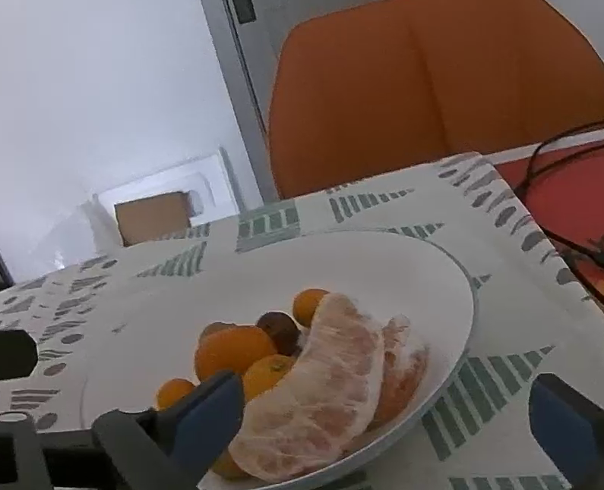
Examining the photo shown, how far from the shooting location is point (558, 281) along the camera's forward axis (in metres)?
0.274

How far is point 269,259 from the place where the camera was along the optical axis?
361 millimetres

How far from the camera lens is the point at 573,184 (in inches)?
16.38

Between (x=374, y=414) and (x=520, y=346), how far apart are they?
83mm

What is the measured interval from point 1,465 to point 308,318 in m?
0.244

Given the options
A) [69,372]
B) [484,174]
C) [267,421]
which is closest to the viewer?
[267,421]

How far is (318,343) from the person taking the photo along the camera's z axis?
0.779 ft

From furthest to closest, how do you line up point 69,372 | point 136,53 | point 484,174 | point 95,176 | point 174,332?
point 95,176 → point 136,53 → point 484,174 → point 69,372 → point 174,332

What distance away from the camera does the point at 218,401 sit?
126 mm

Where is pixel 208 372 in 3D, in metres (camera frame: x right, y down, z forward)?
(-0.047, 0.062, 0.274)

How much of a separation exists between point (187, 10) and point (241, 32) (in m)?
0.182

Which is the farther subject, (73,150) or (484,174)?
(73,150)

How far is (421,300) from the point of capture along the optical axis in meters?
0.284

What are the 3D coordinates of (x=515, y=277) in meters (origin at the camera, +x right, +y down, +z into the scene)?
(0.119, 0.019, 0.303)

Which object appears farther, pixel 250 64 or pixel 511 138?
pixel 250 64

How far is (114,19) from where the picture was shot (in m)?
1.574

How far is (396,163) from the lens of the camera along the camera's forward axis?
0.744 meters

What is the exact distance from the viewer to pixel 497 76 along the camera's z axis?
28.64 inches

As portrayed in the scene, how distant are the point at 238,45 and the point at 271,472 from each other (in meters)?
1.557

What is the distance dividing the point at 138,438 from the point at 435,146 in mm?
726

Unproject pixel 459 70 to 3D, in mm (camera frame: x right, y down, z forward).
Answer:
(214, -245, 744)

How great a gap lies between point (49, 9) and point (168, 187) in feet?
2.309
